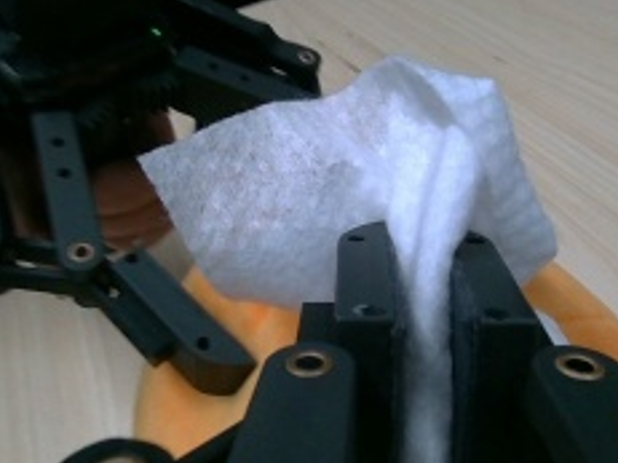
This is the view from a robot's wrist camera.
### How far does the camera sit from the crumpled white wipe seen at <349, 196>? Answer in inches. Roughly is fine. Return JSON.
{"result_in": 4}

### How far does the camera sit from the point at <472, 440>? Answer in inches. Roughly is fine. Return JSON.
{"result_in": 3}

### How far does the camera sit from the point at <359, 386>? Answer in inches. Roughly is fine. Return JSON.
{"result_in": 3}

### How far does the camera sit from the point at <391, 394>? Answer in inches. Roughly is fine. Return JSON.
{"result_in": 3}

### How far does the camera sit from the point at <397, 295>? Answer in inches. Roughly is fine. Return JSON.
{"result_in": 3}

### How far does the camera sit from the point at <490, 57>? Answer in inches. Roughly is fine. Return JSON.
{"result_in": 15}

